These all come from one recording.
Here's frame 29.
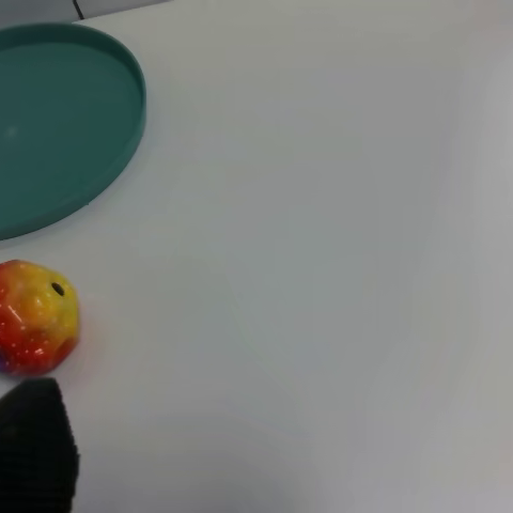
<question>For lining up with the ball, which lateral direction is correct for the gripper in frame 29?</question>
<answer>Left.</answer>
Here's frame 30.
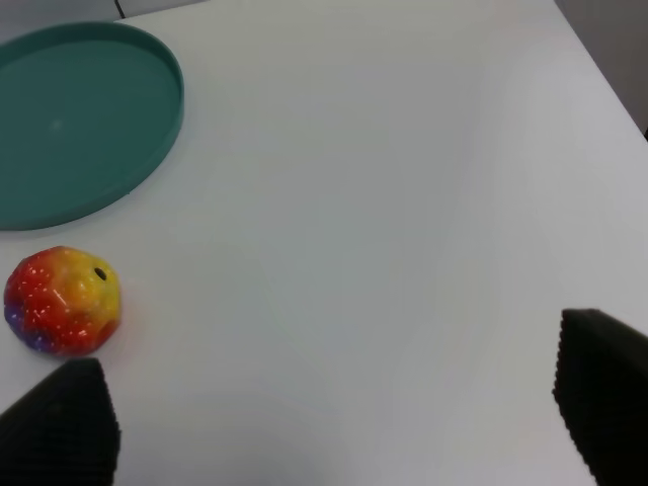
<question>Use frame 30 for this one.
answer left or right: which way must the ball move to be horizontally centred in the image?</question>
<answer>Right.</answer>
